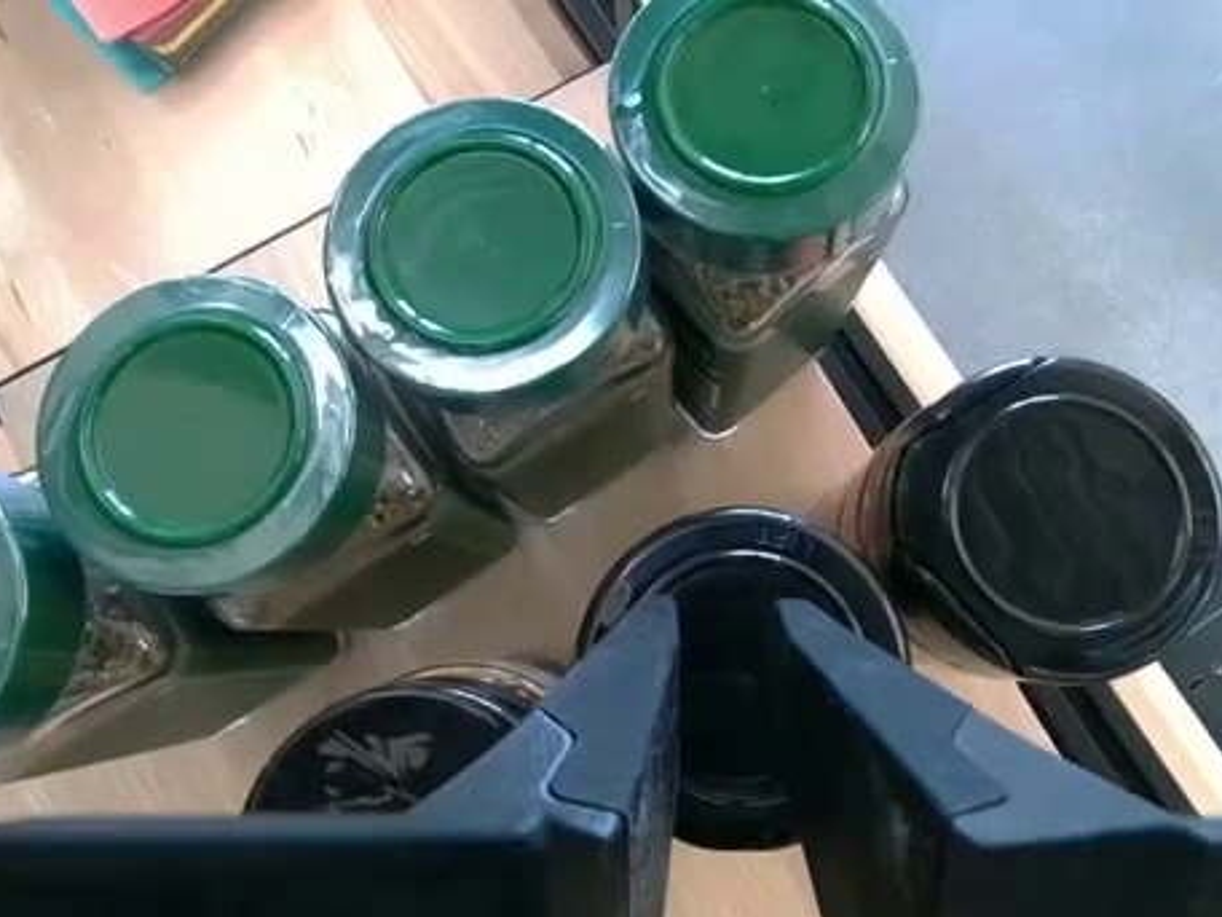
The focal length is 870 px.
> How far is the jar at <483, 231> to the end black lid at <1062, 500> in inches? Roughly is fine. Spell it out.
Three inches.
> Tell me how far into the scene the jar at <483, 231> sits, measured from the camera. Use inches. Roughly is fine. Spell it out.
Five inches.
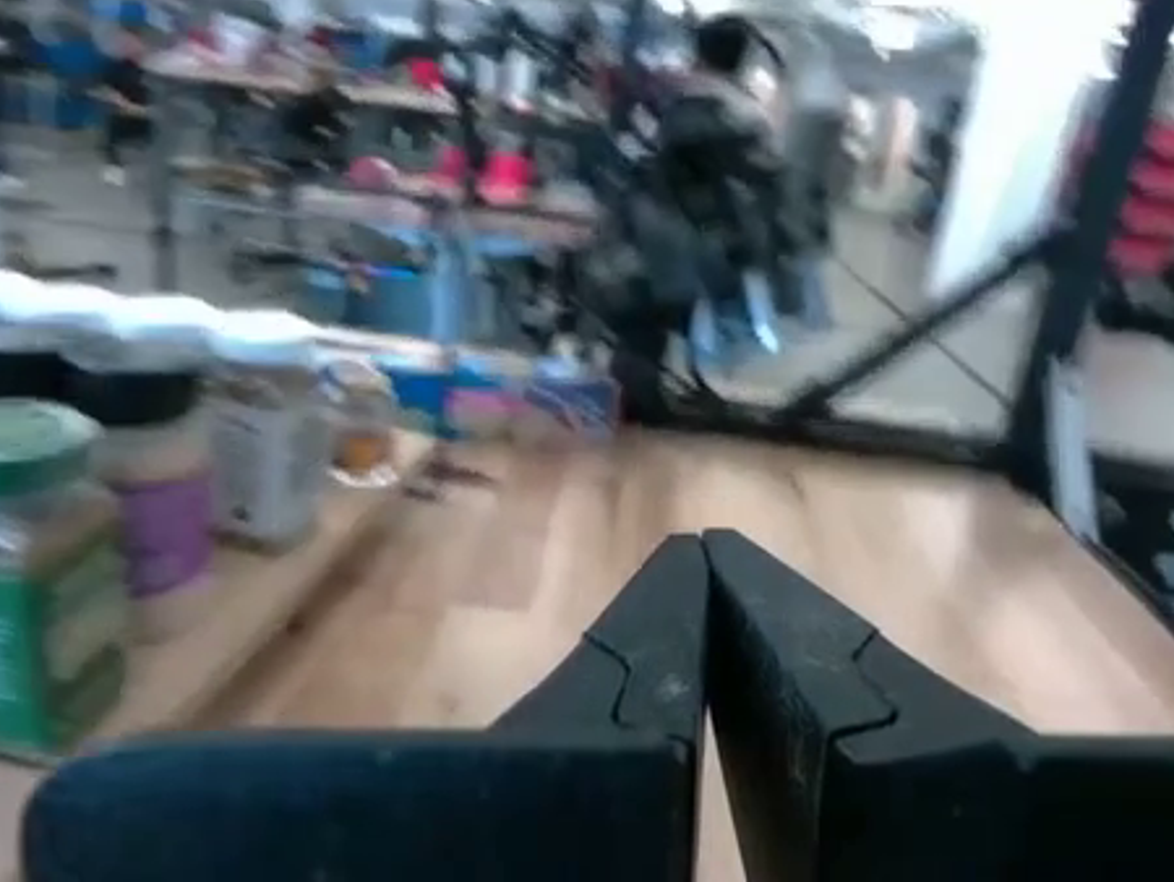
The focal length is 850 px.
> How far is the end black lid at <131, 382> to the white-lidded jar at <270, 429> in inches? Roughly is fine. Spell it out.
Three inches.
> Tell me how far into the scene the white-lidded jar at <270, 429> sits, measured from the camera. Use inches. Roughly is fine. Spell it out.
Fifteen inches.
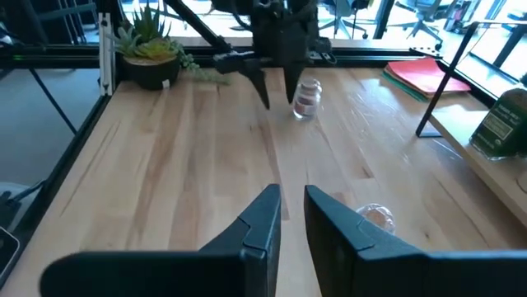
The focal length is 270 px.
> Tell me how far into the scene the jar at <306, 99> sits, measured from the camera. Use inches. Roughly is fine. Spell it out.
Seventeen inches.
